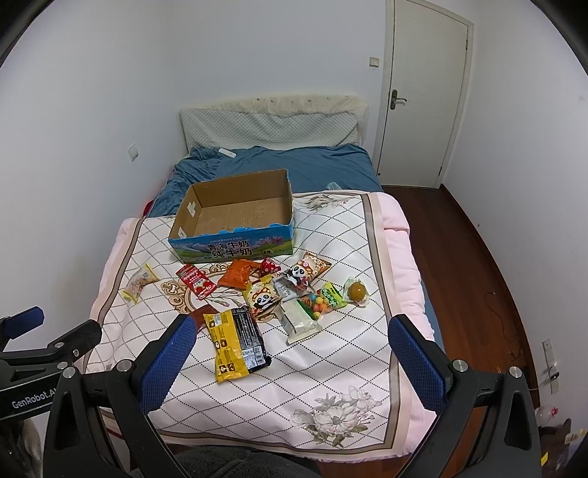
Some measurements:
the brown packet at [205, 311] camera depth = 51 centimetres
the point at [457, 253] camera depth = 152 centimetres
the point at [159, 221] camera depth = 72 centimetres
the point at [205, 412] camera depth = 36 centimetres
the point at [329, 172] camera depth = 151 centimetres
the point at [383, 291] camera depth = 51 centimetres
